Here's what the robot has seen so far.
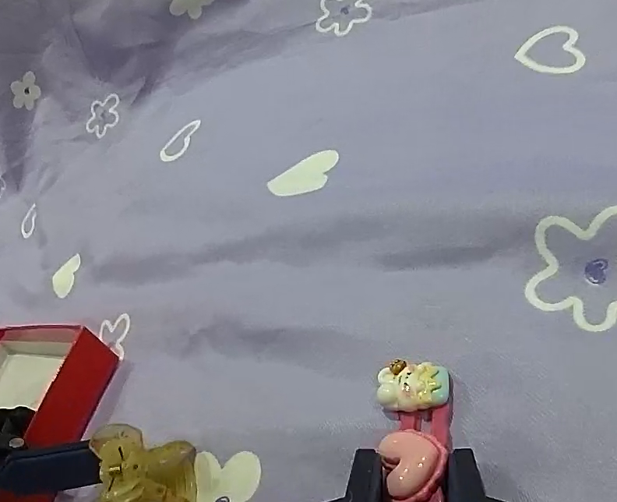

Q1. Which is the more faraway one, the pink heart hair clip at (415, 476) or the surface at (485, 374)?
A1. surface at (485, 374)

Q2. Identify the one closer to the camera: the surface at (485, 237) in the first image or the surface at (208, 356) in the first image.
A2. surface at (485, 237) in the first image

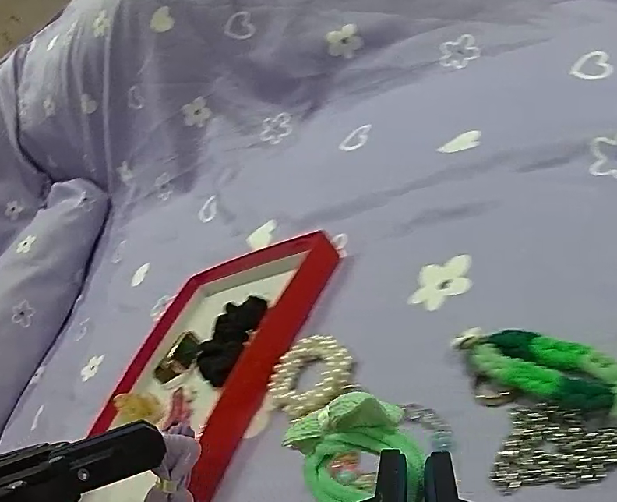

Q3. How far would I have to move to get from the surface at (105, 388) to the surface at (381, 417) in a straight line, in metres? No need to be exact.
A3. 0.46

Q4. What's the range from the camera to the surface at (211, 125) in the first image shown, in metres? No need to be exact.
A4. 0.31

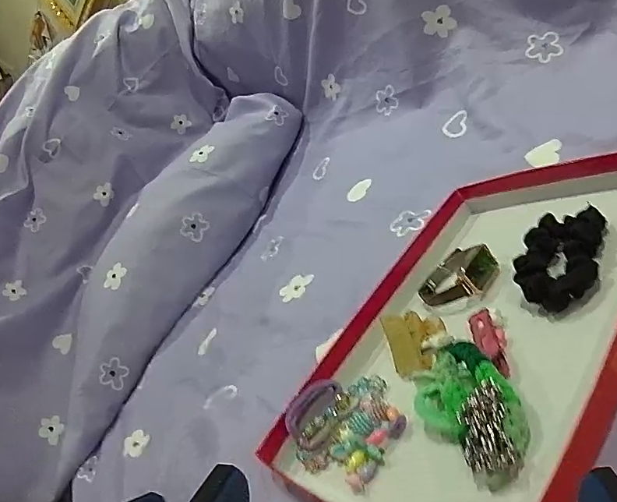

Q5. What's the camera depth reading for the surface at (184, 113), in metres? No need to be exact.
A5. 0.96

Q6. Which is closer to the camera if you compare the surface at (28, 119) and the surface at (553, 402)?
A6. surface at (553, 402)

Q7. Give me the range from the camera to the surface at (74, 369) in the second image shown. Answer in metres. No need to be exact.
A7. 0.61

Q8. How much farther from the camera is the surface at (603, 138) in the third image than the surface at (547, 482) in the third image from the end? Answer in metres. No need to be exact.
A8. 0.25

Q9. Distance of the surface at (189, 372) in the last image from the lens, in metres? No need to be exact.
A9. 0.54

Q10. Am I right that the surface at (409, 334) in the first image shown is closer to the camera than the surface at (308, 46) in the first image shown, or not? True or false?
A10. True

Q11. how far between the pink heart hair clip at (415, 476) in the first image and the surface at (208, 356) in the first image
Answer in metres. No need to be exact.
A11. 0.11

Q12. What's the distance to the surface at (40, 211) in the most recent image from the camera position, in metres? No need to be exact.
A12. 0.77

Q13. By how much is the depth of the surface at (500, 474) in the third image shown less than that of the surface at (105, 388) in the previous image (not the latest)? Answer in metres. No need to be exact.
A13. 0.32

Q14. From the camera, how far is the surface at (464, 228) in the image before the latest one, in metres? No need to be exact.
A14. 0.30

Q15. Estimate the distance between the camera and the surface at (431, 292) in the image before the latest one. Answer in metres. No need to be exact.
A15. 0.28

